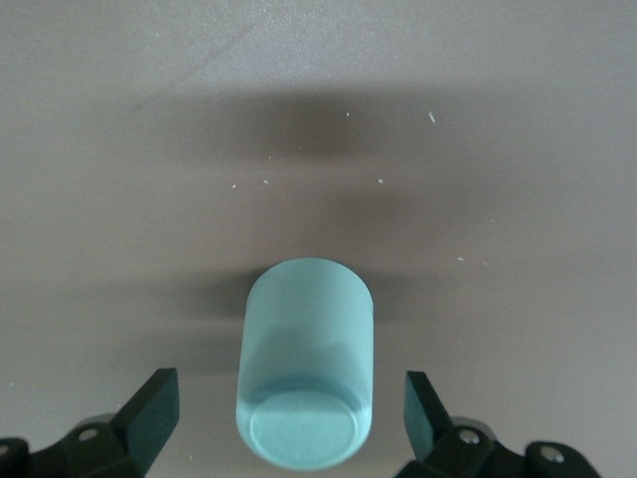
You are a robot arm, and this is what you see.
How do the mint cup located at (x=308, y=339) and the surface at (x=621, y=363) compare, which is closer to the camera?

The mint cup located at (x=308, y=339).

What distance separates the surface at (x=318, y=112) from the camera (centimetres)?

18.5 centimetres.

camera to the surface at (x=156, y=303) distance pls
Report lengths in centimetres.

22.9 centimetres.

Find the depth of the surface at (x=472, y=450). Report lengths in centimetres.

9.9 centimetres.

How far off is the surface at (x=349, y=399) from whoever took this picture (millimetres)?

150 millimetres.

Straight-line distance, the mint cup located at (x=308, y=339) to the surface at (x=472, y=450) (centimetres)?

8.2 centimetres.

